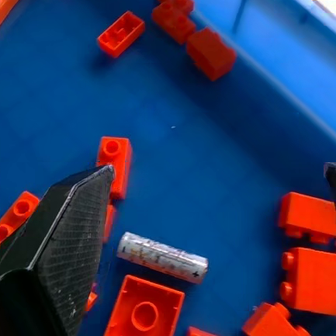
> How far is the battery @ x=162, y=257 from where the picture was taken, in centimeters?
Somewhere near 14.7 cm.
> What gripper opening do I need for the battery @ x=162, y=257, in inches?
Close to 0.5 in.
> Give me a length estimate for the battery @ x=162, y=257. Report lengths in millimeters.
It's 44 mm long.
